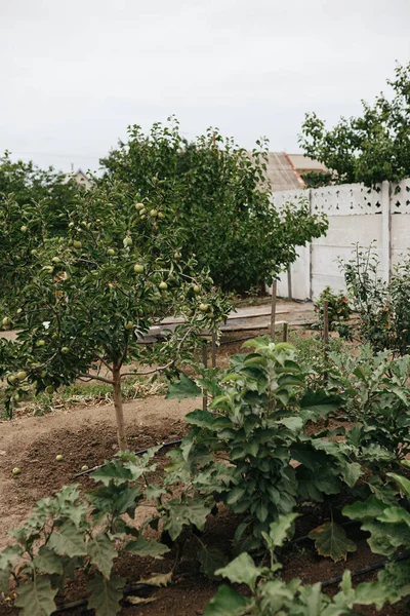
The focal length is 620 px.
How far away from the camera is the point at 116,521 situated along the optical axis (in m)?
2.93

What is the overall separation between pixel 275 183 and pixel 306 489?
68.2 ft

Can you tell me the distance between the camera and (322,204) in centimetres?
1216

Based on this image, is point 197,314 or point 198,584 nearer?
point 198,584

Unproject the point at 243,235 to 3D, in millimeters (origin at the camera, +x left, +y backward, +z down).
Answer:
(-519, -8391, -976)

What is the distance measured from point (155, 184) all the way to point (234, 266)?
4352mm

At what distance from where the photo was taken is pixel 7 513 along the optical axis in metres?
3.99

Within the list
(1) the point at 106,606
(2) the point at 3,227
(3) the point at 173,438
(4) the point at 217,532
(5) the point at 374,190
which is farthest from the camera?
(5) the point at 374,190

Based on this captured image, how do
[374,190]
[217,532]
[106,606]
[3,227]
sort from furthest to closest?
1. [374,190]
2. [3,227]
3. [217,532]
4. [106,606]

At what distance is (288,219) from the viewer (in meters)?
8.94

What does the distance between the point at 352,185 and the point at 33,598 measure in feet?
32.0

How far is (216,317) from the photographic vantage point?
4375 mm

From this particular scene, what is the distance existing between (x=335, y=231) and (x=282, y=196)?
2.38 meters

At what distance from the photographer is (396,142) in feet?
37.0

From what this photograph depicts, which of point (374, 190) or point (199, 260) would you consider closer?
point (199, 260)

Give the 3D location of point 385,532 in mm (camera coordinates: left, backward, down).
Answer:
(-830, -2850, 1027)

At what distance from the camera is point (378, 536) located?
9.35 feet

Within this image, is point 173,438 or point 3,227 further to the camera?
point 173,438

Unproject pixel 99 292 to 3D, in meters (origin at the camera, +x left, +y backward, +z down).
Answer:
(0.68, -3.99, -0.10)

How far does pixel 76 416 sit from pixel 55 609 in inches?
134

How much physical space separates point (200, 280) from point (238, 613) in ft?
8.27

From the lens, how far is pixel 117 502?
9.66 feet

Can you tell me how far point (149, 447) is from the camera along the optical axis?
5031mm
